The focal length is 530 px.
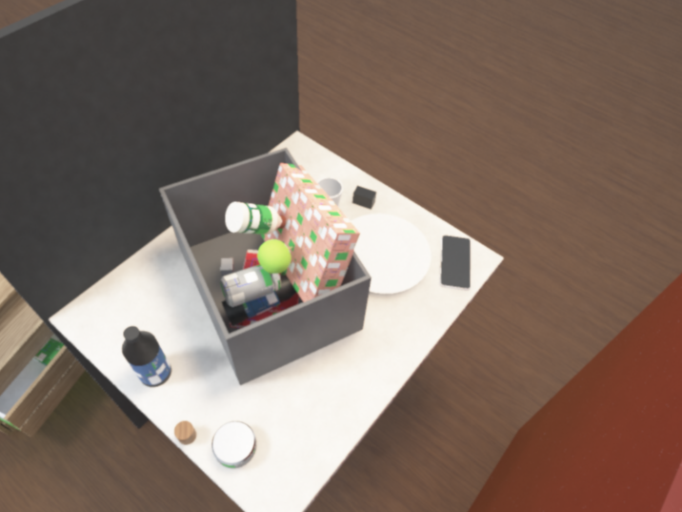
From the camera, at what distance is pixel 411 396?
6.355 ft

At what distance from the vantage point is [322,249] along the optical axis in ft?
3.430

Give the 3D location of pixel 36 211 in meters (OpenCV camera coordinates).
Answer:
(-0.581, -0.085, 1.011)

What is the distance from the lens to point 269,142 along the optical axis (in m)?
1.502

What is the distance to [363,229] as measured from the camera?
1.369 meters

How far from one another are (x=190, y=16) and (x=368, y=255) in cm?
65.5

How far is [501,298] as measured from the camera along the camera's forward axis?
2198 millimetres

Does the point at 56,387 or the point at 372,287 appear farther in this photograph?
the point at 56,387

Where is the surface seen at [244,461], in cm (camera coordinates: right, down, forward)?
(-18.5, 39.4, 100.6)

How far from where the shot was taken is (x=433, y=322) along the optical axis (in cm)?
123.0

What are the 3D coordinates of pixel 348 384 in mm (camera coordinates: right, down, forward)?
(15, 277, 1133)

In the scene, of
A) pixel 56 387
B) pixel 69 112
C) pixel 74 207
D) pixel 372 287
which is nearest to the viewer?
pixel 69 112

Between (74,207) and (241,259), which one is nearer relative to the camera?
(74,207)

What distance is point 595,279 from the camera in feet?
7.462

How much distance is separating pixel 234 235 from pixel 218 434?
51.5cm

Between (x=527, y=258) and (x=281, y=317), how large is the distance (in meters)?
1.636

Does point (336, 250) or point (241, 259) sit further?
point (241, 259)

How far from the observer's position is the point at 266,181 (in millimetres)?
1273

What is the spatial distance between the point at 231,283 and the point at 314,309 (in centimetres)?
18.7

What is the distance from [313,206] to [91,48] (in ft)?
1.575

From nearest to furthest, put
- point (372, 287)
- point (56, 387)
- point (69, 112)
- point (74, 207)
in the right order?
1. point (69, 112)
2. point (74, 207)
3. point (372, 287)
4. point (56, 387)

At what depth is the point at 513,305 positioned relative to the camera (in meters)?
2.181

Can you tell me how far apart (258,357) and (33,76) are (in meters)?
0.627
